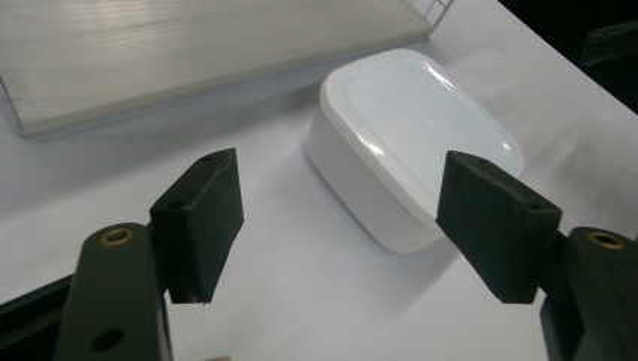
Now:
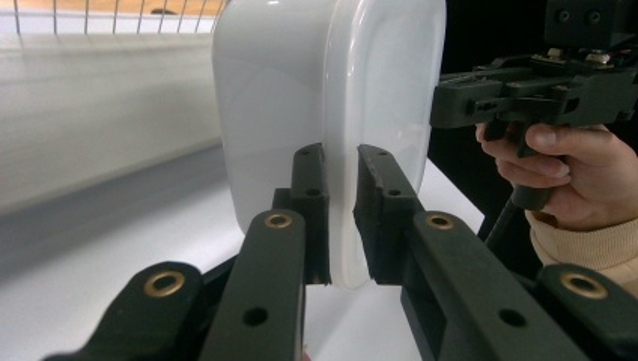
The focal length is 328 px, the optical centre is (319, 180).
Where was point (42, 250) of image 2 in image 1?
[230, 122]
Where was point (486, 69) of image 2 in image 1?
moved
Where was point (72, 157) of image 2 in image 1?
[247, 48]
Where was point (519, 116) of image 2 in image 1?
moved
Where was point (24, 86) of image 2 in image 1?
out of view
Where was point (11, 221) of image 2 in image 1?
[206, 98]
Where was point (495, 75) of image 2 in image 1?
moved
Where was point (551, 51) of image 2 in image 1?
moved
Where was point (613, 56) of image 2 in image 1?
out of view
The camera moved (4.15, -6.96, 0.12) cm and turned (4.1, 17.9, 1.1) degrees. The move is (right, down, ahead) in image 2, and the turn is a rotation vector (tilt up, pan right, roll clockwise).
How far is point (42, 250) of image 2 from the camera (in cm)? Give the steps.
Match in image 1: (230, 122)
Lens distortion: small
Without the rotation = (230, 122) rotated by (-4.1, -17.9, -1.1) degrees = (106, 142)
Disparity in y = 142 - 250 = -108 px
Pixels from centre = 142 - 180 = -38 px
Depth = (focal length * move down - pixels from centre * move ahead) / disparity = (328 * (-6.96) - (-38) * 0.12) / (-108) = (-2282.88 - (-4.56)) / (-108) = -2278.32 / (-108) = 21.1 cm
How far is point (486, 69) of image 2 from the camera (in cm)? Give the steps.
Match in image 1: it moved, so can't triangulate
Estimated depth ~ 22.6 cm
